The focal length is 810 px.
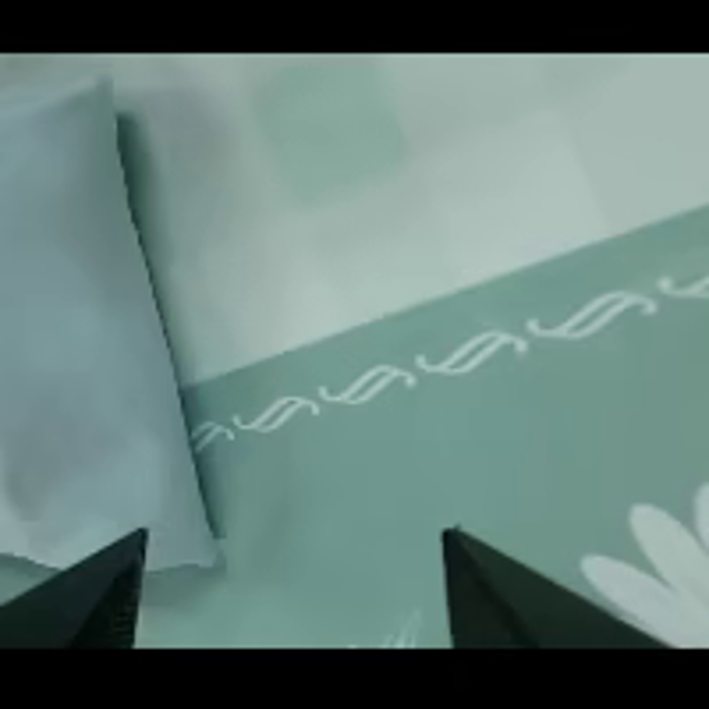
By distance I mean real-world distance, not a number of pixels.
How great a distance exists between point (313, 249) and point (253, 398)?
0.057 m

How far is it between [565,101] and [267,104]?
9.0 cm

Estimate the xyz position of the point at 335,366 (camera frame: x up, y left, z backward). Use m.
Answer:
(-0.004, 0.006, -0.266)

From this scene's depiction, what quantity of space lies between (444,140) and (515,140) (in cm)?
2.0

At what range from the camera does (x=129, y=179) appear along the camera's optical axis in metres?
0.281

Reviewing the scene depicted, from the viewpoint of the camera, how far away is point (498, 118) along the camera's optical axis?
234 mm

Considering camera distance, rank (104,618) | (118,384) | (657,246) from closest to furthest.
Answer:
(104,618), (657,246), (118,384)

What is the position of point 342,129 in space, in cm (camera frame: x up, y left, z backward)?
(6.8, 0.4, -25.1)

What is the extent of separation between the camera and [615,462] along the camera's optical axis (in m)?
0.237

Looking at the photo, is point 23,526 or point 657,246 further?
point 23,526

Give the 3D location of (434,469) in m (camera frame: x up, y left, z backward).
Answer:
(-0.037, -0.025, -0.260)

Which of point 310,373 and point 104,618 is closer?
point 104,618

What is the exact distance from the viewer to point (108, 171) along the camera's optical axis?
280 millimetres

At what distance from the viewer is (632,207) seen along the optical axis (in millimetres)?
225

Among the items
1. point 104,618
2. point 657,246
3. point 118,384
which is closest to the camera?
point 104,618

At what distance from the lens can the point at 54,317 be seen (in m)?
0.310

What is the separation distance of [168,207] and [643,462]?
172mm

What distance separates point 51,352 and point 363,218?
0.144m

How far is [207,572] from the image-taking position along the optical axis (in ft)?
1.020

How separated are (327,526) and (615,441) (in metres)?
0.101

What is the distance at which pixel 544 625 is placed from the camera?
143 mm

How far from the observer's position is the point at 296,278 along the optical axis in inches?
10.50

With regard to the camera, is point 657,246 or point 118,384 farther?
point 118,384
